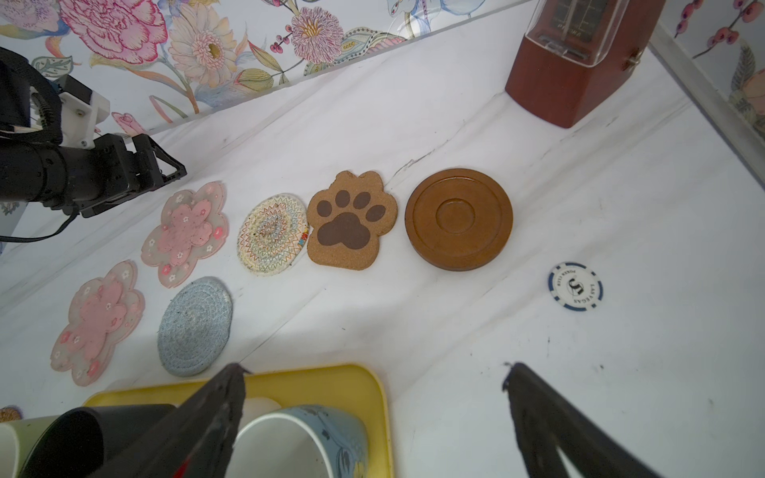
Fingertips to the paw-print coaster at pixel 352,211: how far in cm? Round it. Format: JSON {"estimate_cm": 24}
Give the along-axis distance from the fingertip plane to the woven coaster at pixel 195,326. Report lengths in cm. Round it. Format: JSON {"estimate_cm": 18}
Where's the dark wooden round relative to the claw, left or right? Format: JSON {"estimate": "right"}
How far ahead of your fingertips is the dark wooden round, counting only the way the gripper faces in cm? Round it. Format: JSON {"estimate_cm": 20}
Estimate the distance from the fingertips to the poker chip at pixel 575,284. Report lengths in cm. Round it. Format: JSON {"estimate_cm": 23}
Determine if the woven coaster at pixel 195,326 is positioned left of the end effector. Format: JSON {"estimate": true}
